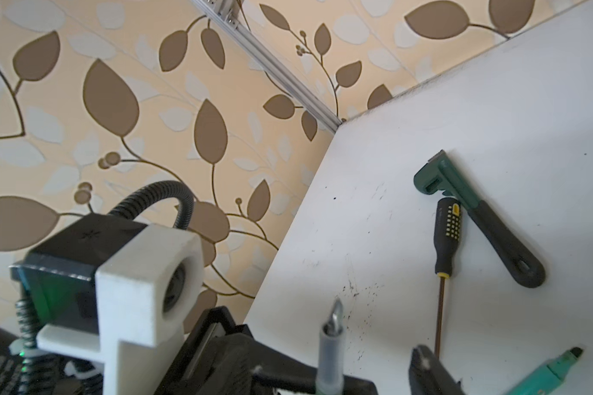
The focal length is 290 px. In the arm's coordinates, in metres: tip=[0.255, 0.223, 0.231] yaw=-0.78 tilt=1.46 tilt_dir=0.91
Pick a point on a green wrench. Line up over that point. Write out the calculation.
Green wrench: at (483, 219)
Where the gripper would land: below the picture
Error right in the picture ≈ 0.044 m
Error up in the picture ≈ 0.197 m
Picture right, in the arm's axes = (cos(yaw), sin(yaw)) = (cos(-0.78), sin(-0.78)) = (0.711, -0.703)
Picture up, in the arm's axes = (-sin(yaw), cos(yaw)) = (0.703, 0.711)
Move = error right * picture right + error up * picture up = 0.044 * (0.711, -0.703) + 0.197 * (0.703, 0.711) = (0.170, 0.109) m
New position = tip + move = (0.255, 0.223) + (0.170, 0.109) = (0.425, 0.332) m
Distance to move = sqrt(0.170^2 + 0.109^2) = 0.202 m
Lined up to begin with (within 0.02 m)? 0.202 >= 0.02, so no
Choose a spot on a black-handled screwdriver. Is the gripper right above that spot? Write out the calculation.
Black-handled screwdriver: at (444, 238)
Where the gripper would land: below the picture
Error right in the picture ≈ -0.001 m
Error up in the picture ≈ 0.196 m
Picture right, in the arm's axes = (cos(yaw), sin(yaw)) = (cos(-0.78), sin(-0.78)) = (0.711, -0.703)
Picture up, in the arm's axes = (-sin(yaw), cos(yaw)) = (0.703, 0.711)
Move = error right * picture right + error up * picture up = -0.001 * (0.711, -0.703) + 0.196 * (0.703, 0.711) = (0.137, 0.140) m
New position = tip + move = (0.255, 0.223) + (0.137, 0.140) = (0.392, 0.363) m
Distance to move = sqrt(0.137^2 + 0.140^2) = 0.196 m
Lined up (within 0.02 m)? 0.196 >= 0.02, so no
